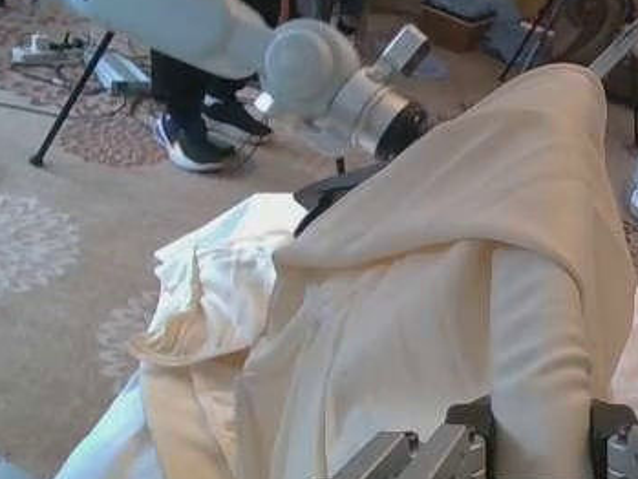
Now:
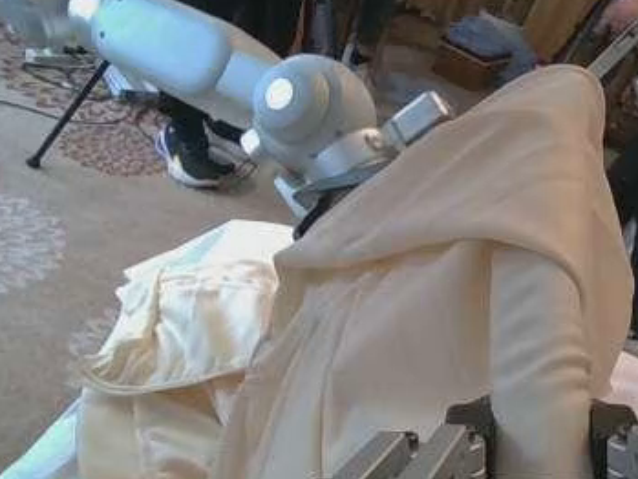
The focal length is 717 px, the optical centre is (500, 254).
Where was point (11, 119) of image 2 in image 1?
[9, 120]
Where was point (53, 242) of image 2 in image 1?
[68, 237]
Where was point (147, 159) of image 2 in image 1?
[147, 149]
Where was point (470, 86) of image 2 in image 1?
[458, 49]
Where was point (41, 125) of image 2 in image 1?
[39, 123]
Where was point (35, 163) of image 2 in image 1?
[38, 162]
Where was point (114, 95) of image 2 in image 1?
[106, 88]
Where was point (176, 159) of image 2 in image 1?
[176, 146]
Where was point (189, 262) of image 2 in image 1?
[219, 237]
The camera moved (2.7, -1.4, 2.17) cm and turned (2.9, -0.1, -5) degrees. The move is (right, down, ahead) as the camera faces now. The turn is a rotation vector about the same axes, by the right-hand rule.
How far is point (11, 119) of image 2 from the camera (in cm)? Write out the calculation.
Match in image 1: (9, 120)
Lens distortion: too large to triangulate
Depth ≈ 194.3 cm
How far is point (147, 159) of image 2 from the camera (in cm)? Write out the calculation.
Match in image 1: (147, 149)
Lens distortion: small
Without the rotation = (147, 149) rotated by (-2.9, 0.1, 5) degrees = (160, 156)
Shift in x = 160 - 147 = 13 px
Pixels from centre = 160 - 500 = -340 px
Depth = (focal length × move right - pixels from centre × move ahead) / shift = (717 × 2.7 - (-340) × 2.17) / 13 = (1935.9 - (-737.8)) / 13 = 2673.7 / 13 = 205.7 cm
